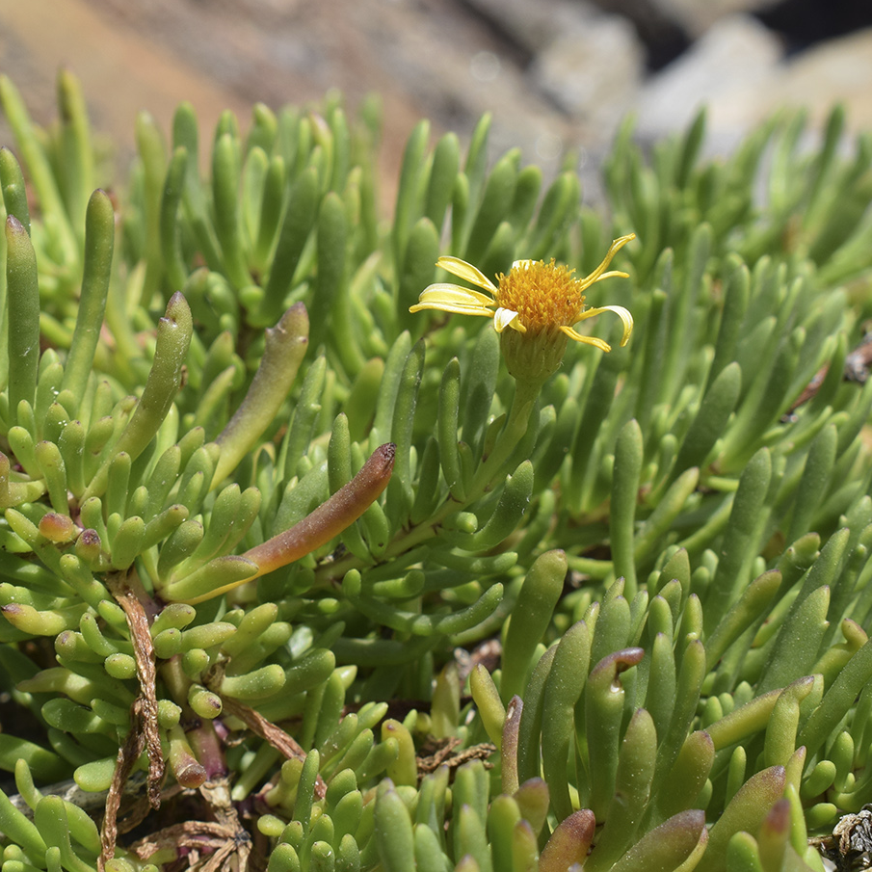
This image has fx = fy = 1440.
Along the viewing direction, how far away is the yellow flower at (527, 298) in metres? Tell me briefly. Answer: About 0.164 metres from the camera.
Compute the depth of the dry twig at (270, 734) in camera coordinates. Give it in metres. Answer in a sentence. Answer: The camera is 0.175 metres from the dry twig at (270, 734).
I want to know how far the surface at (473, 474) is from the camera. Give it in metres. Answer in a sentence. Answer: The depth is 0.176 metres.
